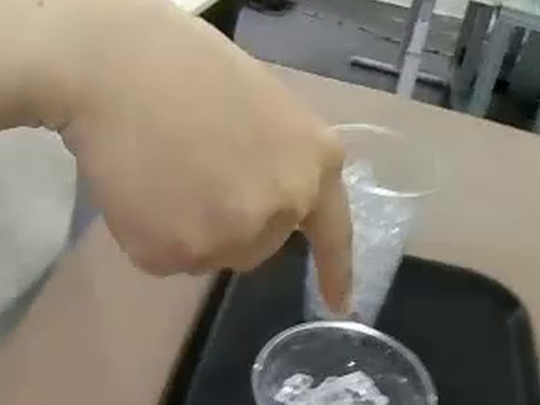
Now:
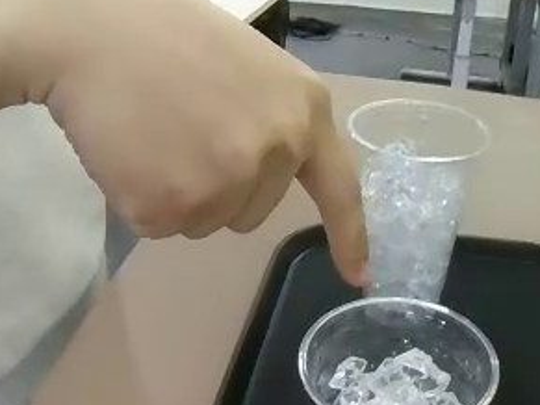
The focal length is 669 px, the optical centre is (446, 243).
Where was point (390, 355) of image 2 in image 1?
[334, 375]
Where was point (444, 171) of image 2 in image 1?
[399, 202]
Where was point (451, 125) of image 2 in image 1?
[411, 156]
